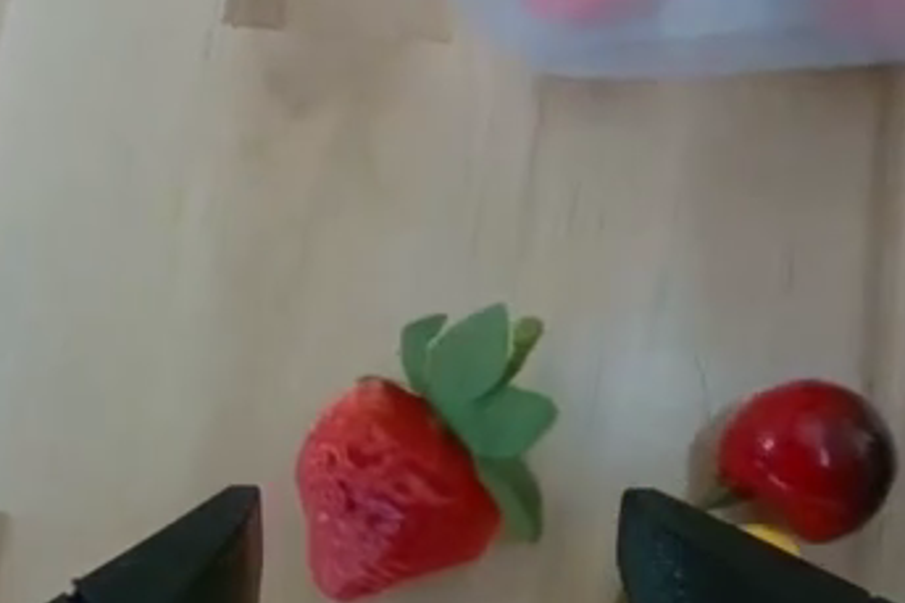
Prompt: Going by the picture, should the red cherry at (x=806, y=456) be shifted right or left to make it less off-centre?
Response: Left

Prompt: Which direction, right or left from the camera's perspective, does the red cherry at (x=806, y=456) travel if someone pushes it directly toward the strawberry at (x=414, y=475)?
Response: Left

